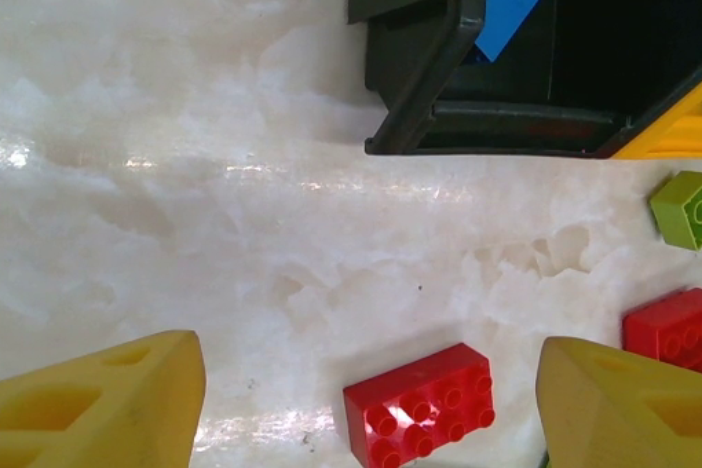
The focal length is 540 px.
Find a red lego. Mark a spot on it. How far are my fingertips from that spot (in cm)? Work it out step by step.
Where the fingertips would meet: pixel (371, 361), depth: about 9.4 cm
Red lego: pixel (426, 403), depth: about 22.3 cm
Ahead = object depth - fingertip depth = 22.3 - 9.4 = 12.9 cm
Right of the fingertips: about 2.4 cm
Down from the fingertips: about 6.5 cm
Total distance = sqrt(ahead^2 + right^2 + down^2) = sqrt(12.9^2 + 2.4^2 + 6.5^2) = 14.6 cm
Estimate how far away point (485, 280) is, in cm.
26.0
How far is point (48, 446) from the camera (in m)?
0.058
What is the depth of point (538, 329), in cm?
27.8
